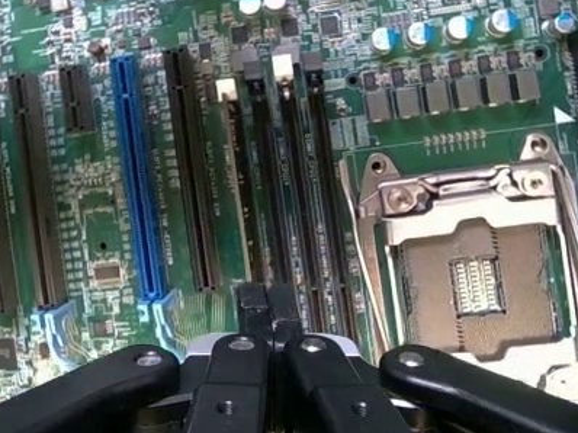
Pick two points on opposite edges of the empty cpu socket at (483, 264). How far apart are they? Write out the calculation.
Physical size ≈ 6.6 cm
Edge pixels: (385, 281), (573, 250)
Size in pixels = √((573 − 385)² + (281 − 250)²) = 191 px
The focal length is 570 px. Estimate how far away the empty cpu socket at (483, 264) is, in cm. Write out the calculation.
Distance from the camera = focal length × physical size / size in pixels = 570 × 6.6 / 191 = 19.7 cm
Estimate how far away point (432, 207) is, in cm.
19.8
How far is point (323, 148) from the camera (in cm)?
20.6
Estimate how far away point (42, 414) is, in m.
0.084
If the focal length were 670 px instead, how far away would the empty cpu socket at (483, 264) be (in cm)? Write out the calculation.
Distance from the camera = focal length × physical size / size in pixels = 670 × 6.6 / 191 = 23.2 cm
